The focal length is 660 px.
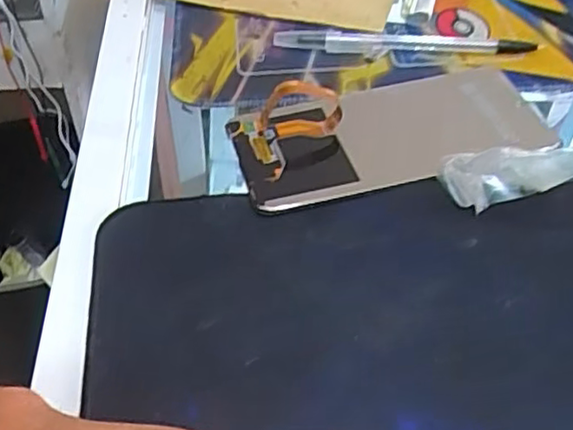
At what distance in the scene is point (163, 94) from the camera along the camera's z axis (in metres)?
0.525

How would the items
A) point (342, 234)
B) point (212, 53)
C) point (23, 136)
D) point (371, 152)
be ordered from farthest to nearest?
point (23, 136) > point (212, 53) > point (371, 152) > point (342, 234)

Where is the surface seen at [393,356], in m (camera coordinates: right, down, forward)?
(0.042, 0.055, 0.262)

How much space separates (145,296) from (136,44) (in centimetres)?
18.2

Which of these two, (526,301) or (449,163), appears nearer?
(526,301)

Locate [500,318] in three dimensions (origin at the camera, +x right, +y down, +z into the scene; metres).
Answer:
(0.087, 0.042, 0.276)

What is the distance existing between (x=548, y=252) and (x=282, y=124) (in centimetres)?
14.1

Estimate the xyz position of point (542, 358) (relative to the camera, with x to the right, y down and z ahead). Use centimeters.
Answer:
(9.9, 5.6, 26.4)

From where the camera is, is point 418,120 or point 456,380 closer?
point 456,380

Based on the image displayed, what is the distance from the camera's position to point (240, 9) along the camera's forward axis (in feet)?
1.398

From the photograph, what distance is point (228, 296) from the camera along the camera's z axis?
0.276m

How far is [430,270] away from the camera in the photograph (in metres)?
0.290

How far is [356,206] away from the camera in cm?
31.9

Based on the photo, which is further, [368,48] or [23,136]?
[23,136]

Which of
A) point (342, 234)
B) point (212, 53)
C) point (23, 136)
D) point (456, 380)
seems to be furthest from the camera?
point (23, 136)

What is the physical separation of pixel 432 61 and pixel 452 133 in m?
0.052

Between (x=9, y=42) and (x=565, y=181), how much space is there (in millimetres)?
845

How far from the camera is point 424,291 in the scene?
0.282 meters

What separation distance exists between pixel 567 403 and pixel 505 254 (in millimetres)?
71

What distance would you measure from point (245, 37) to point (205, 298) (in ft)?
0.637

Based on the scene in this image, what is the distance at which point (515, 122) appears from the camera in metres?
0.377

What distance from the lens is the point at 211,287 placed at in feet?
0.916

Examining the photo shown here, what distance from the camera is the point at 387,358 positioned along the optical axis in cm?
26.2
